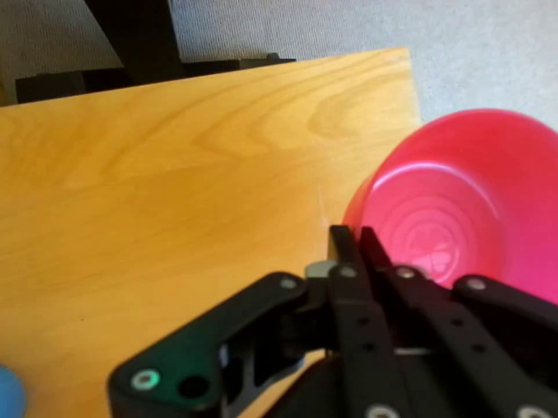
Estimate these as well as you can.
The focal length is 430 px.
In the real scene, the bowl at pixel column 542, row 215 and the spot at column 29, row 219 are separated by 32.2 centimeters, point to point.
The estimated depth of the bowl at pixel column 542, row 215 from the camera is 21.1 centimeters.
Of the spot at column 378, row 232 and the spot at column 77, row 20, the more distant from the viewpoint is the spot at column 77, row 20.
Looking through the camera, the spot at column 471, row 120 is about 19.3 centimeters away.
